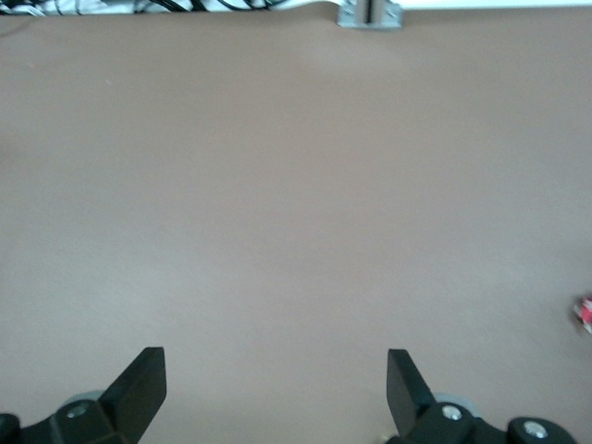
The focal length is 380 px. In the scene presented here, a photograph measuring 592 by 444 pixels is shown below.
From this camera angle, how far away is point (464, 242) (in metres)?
0.393

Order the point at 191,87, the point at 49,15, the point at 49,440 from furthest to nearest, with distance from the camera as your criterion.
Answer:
the point at 49,15, the point at 191,87, the point at 49,440

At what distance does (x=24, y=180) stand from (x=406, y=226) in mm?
486

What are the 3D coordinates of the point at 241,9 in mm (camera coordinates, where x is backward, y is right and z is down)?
(-552, -80, -311)

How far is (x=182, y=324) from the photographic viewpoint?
0.401 meters

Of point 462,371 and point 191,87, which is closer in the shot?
point 462,371

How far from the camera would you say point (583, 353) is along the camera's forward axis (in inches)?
13.56

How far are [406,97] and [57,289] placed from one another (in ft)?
1.552

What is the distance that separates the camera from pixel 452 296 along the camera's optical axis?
0.376 metres

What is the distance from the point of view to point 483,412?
0.338 m

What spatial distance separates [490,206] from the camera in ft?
1.322

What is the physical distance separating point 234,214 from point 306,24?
0.291 m

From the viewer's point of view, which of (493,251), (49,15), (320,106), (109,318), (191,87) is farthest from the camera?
(49,15)

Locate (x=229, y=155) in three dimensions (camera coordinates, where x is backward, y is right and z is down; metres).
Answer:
(-0.466, -0.081, -0.081)

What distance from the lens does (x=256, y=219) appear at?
17.02 inches

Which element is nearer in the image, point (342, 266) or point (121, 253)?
point (342, 266)

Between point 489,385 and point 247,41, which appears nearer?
point 489,385

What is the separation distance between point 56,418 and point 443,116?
0.459m

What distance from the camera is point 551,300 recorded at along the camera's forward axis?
36.3 cm

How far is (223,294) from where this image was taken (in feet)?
1.334

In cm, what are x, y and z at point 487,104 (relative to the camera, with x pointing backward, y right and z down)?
(-44.6, 22.8, -14.0)

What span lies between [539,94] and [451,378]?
1.126 ft

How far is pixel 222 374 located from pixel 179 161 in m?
0.258
